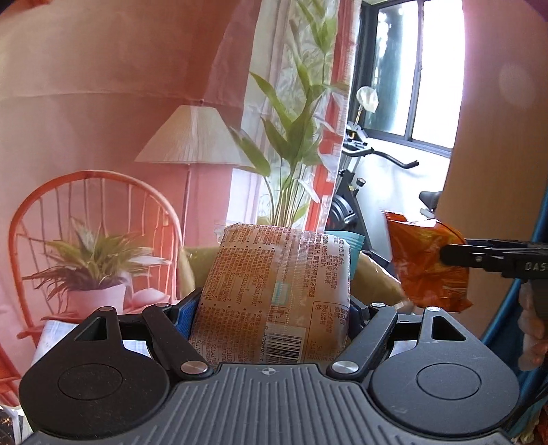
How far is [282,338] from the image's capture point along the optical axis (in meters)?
0.104

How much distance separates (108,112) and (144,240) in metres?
0.267

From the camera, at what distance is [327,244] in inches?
5.29

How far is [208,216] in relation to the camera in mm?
569

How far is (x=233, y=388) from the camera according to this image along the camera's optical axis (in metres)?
0.051

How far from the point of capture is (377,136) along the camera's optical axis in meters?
1.637

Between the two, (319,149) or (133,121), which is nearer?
(133,121)

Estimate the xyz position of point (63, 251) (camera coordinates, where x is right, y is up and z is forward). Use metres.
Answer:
(-0.395, -0.039, 0.377)

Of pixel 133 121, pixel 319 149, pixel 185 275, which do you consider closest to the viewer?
pixel 185 275

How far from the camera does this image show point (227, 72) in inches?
17.71

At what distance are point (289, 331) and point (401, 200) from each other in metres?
1.499

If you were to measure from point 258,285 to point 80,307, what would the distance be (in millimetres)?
531

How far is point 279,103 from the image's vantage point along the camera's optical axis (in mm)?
562

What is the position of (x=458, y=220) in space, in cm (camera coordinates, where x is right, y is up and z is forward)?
(49.9, 2.8, 54.2)

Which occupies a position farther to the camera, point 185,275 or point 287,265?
point 185,275

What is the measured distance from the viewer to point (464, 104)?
472 millimetres

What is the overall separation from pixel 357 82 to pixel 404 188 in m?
1.013

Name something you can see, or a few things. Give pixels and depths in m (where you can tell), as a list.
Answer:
- tall leafy plant (291,143): 0.630 m
- floor lamp (192,143): 0.472 m
- checked tablecloth (55,335)
- potted plant (89,267): 0.424 m
- cardboard box (375,274): 0.378 m
- orange wire chair (96,218)
